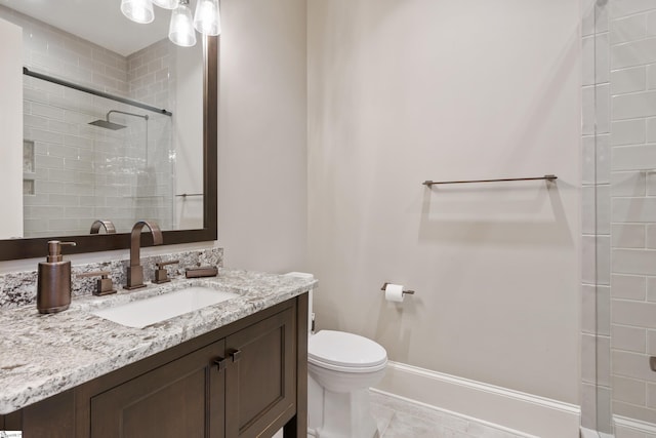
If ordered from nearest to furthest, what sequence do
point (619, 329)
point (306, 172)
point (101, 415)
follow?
1. point (101, 415)
2. point (619, 329)
3. point (306, 172)

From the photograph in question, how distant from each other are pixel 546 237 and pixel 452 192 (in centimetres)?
51

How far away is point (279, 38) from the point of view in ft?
6.60

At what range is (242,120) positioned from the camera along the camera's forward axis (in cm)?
174

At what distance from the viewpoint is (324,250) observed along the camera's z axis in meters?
2.28

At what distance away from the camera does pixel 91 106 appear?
1.15 metres

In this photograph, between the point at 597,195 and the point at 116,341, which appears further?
the point at 597,195

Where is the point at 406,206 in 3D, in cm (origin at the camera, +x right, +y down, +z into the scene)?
(49, -8, 197)

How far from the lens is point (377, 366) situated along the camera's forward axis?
1.50m

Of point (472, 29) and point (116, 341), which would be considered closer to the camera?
point (116, 341)

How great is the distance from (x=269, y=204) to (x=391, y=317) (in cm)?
105

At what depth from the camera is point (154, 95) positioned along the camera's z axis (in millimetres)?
1347

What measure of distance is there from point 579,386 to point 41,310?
222 centimetres

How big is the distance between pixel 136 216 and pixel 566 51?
83.7 inches

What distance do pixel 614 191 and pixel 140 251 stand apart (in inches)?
81.9

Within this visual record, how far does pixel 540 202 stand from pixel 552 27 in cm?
87

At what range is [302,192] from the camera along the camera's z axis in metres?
2.28

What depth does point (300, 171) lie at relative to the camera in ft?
7.38

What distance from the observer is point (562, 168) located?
5.20ft

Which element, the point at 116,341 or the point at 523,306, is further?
the point at 523,306

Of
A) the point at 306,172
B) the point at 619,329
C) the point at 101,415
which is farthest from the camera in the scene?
the point at 306,172

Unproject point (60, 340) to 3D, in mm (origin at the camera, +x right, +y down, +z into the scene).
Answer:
(-589, 267, 702)

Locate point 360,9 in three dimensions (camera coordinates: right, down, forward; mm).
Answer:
(213, -1377, 2098)
